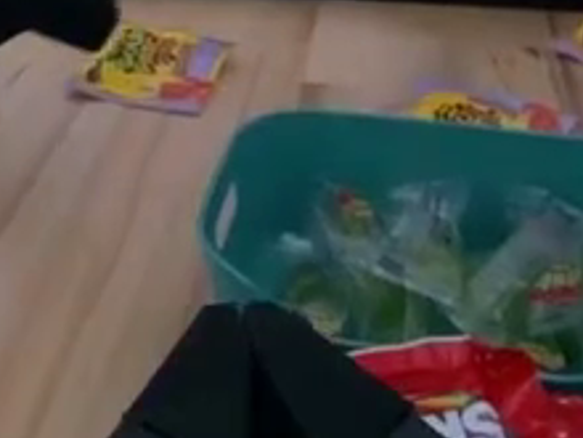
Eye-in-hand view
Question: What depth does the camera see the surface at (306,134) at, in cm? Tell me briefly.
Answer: The depth of the surface at (306,134) is 33.8cm.

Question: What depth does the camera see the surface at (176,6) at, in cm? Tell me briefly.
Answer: The depth of the surface at (176,6) is 56.2cm.

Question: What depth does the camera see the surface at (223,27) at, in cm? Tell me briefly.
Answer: The depth of the surface at (223,27) is 53.8cm.

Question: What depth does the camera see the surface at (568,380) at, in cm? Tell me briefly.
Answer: The depth of the surface at (568,380) is 26.3cm.

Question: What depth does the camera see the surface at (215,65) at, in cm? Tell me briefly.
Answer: The depth of the surface at (215,65) is 48.3cm.

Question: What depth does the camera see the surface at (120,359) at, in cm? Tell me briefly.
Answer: The depth of the surface at (120,359) is 31.3cm.

